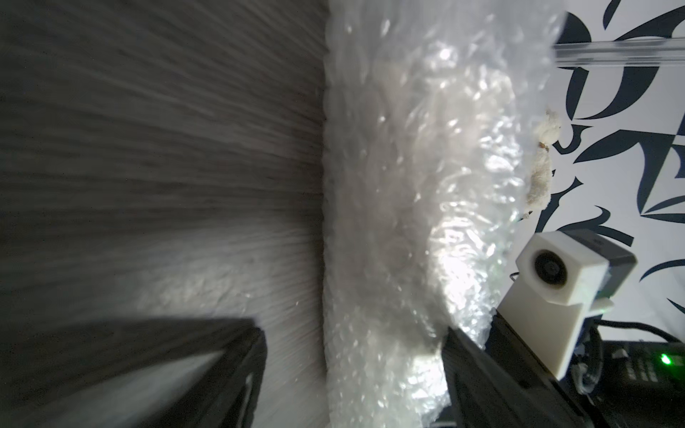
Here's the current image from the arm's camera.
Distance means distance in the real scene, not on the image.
<question>How far is the point at 273,343 located from the point at 325,314?</question>
<answer>Approximately 2.7 cm</answer>
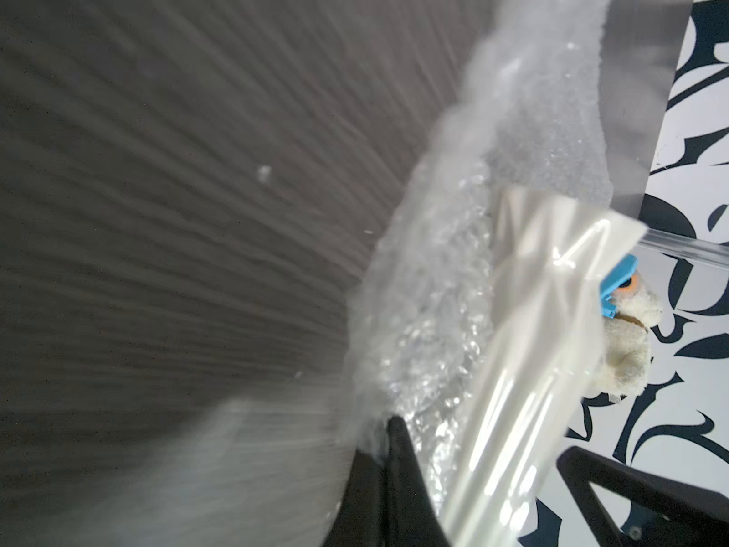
<question>How far is the point at 530,314 located from the point at 295,69?</question>
<answer>Approximately 9.1 cm</answer>
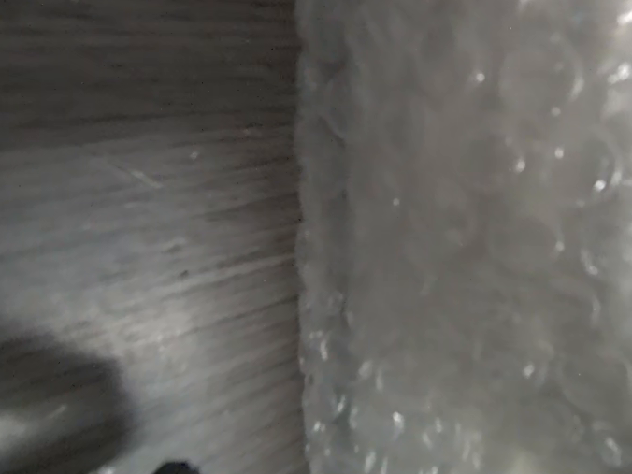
<question>How far is the point at 308,390 located from the point at 295,267?</question>
<answer>Approximately 2.4 cm</answer>
